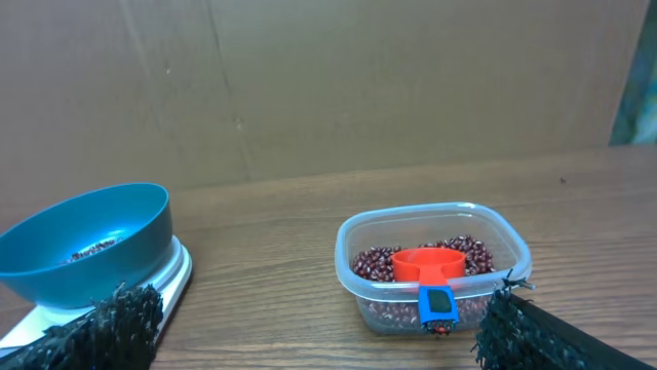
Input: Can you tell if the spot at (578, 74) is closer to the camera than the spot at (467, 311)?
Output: No
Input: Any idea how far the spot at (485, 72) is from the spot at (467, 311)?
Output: 0.424 m
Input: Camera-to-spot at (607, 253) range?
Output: 0.355 m
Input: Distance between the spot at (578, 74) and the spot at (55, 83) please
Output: 0.887 m
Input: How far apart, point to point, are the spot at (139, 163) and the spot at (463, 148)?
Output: 0.613 m
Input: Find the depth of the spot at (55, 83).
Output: 0.579 m
